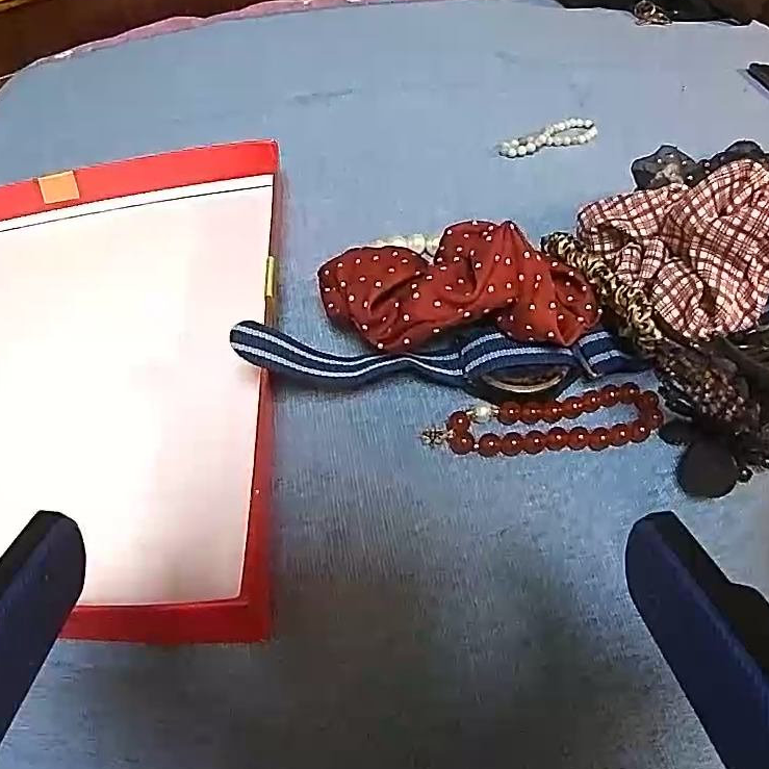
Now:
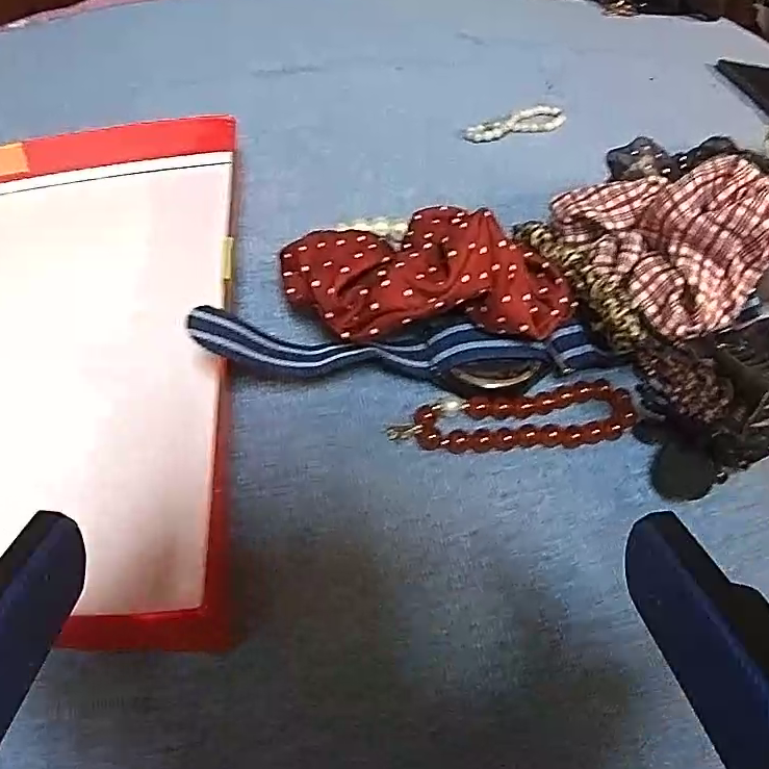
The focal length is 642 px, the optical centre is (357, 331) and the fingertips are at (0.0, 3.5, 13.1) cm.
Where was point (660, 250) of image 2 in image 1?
[681, 255]
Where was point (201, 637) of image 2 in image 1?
[240, 627]
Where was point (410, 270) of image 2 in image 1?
[439, 282]
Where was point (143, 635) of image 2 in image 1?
[185, 626]
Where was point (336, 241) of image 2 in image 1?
[372, 257]
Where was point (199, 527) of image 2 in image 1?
[240, 526]
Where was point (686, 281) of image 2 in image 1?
[706, 284]
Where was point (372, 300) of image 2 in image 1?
[403, 312]
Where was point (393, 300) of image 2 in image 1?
[424, 311]
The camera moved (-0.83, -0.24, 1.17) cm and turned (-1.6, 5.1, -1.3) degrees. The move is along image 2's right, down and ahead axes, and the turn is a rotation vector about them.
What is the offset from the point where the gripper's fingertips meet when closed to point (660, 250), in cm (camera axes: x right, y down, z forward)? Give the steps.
In image 1: (681, 255)
Lens distortion: too large to triangulate
Depth by eye: about 20.8 cm
Right of the camera: about 10.7 cm
Down from the camera: about -2.9 cm
Offset = (right, down, depth) - fingertips = (10.7, -2.9, 20.8) - (0.0, 3.5, 13.1) = (10.7, -6.4, 7.7) cm
Between the fingers? no
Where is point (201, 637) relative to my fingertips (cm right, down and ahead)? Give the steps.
In image 1: (240, 627)
Lens distortion: too large to triangulate
Depth by eye: about 14.9 cm
Right of the camera: about -4.1 cm
Down from the camera: about 7.9 cm
Offset = (right, down, depth) - fingertips = (-4.1, 7.9, 14.9) - (0.0, 3.5, 13.1) = (-4.1, 4.4, 1.8) cm
Between the fingers? no
